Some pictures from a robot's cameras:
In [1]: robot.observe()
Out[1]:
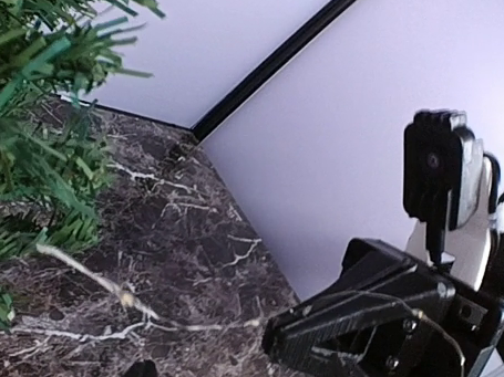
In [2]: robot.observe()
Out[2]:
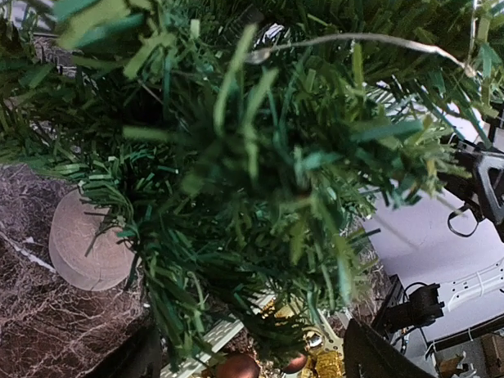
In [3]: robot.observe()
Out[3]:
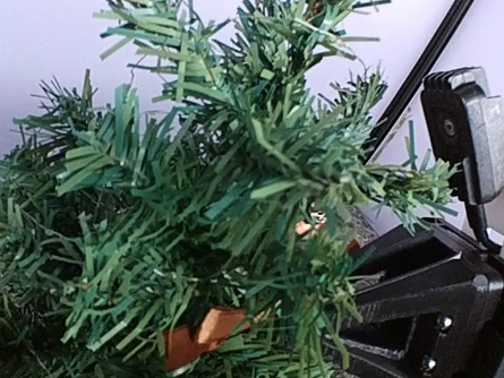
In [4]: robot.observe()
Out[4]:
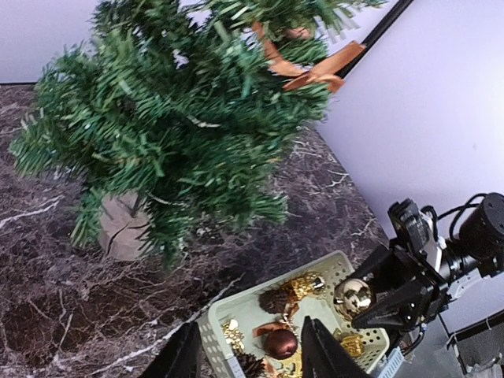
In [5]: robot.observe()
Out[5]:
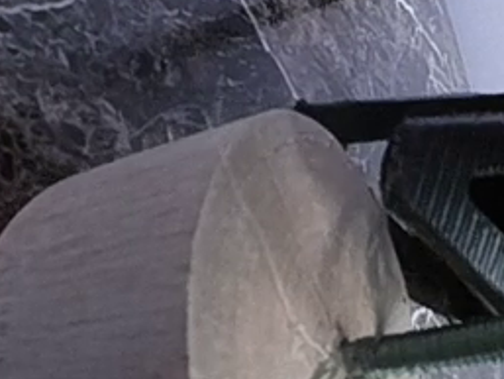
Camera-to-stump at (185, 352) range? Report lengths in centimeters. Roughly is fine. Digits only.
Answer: 8
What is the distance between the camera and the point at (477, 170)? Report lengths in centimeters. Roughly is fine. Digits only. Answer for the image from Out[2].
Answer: 18
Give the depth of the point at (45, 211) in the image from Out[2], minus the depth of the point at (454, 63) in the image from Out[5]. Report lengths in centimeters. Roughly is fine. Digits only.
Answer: -43
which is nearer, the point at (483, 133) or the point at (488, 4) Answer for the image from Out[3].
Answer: point at (483, 133)
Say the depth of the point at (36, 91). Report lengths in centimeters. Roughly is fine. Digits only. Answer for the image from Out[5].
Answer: 14
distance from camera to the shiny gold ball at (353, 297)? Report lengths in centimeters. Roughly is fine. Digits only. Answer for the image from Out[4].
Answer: 25
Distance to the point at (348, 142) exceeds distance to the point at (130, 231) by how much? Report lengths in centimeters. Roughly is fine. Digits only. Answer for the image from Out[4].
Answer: 61
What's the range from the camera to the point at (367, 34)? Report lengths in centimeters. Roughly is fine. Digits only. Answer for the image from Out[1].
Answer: 77
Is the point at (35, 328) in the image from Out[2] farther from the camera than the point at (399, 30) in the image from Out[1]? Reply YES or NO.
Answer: NO
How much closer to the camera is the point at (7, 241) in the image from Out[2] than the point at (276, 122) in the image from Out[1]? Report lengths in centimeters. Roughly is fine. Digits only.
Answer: 67
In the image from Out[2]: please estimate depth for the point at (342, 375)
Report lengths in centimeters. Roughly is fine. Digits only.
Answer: 34
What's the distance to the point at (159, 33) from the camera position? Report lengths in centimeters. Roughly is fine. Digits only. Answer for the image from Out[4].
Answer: 13
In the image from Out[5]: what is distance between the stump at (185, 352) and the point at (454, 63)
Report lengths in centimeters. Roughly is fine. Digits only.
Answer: 64
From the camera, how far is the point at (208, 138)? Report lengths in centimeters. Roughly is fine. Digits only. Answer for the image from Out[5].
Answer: 11
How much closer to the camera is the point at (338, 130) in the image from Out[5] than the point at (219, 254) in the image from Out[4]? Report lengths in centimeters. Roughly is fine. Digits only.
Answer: 27
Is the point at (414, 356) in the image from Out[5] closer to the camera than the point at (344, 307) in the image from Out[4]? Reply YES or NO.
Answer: YES
